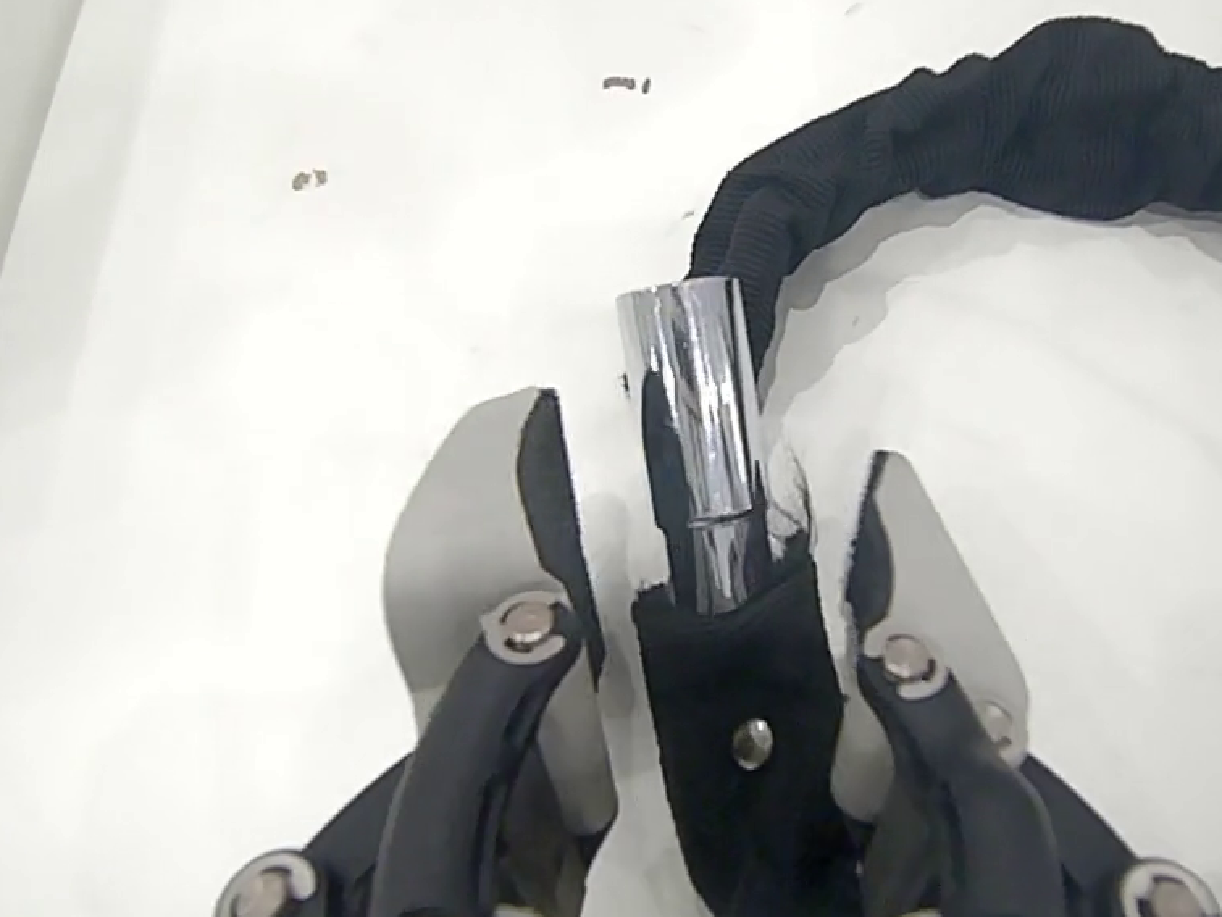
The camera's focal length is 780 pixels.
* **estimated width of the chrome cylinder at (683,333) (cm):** 1.8
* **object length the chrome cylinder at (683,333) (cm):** 5.0
